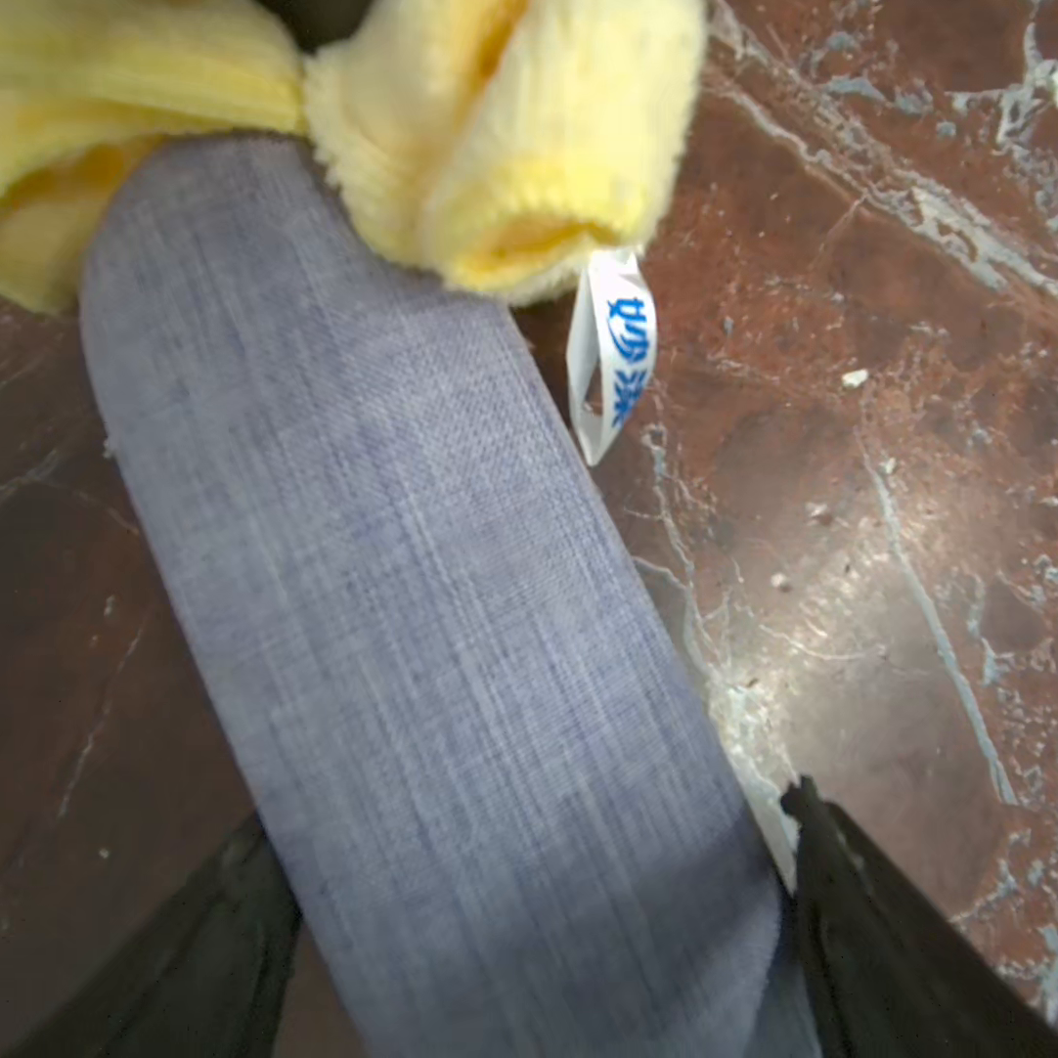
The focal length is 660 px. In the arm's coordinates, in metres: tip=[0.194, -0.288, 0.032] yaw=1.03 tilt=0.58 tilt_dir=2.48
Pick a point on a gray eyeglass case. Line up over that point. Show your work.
Gray eyeglass case: at (409, 575)
Where the gripper would land: (544, 840)
Error right in the image ≈ -0.017 m
Error up in the image ≈ 0.036 m
Image right, in the arm's axes = (cos(yaw), sin(yaw)) = (cos(1.03), sin(1.03)) = (0.515, 0.857)
Image up, in the arm's axes = (-sin(yaw), cos(yaw)) = (-0.857, 0.515)
Move = error right × image right + error up × image up = -0.017 × (0.515, 0.857) + 0.036 × (-0.857, 0.515) = (-0.040, 0.004) m
Goal = tip + move = (0.194, -0.288) + (-0.040, 0.004) = (0.154, -0.284) m
Distance to move = √((-0.040)² + 0.004²) = 0.040 m
Lined up before moving (within 0.02 m)? 0.040 ≥ 0.02, so no
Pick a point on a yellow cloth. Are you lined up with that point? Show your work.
Yellow cloth: at (502, 88)
Where the gripper would land: (544, 840)
Error right in the image ≈ -0.007 m
Error up in the image ≈ 0.082 m
Image right, in the arm's axes = (cos(yaw), sin(yaw)) = (cos(1.03), sin(1.03)) = (0.515, 0.857)
Image up, in the arm's axes = (-sin(yaw), cos(yaw)) = (-0.857, 0.515)
Move = error right × image right + error up × image up = -0.007 × (0.515, 0.857) + 0.082 × (-0.857, 0.515) = (-0.074, 0.036) m
Goal = tip + move = (0.194, -0.288) + (-0.074, 0.036) = (0.120, -0.252) m
Distance to move = √((-0.074)² + 0.036²) = 0.082 m
Lined up (within 0.02 m)? 0.082 ≥ 0.02, so no
